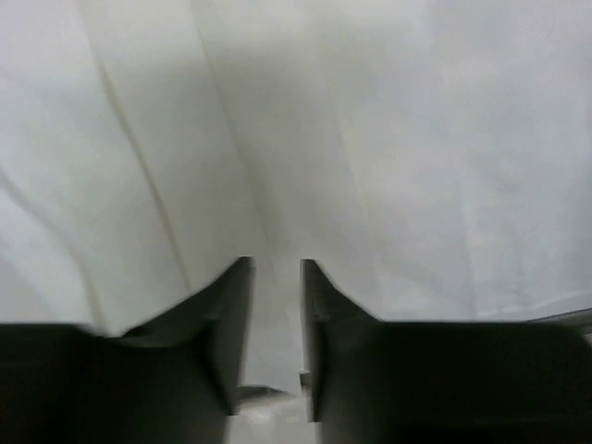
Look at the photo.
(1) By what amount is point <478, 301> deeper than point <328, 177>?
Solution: 7.9cm
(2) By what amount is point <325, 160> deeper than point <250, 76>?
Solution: 2.8cm
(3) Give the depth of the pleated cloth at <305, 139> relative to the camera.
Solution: 17.9cm
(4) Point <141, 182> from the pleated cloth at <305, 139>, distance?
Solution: 8.4cm
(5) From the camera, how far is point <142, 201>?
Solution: 18.5cm
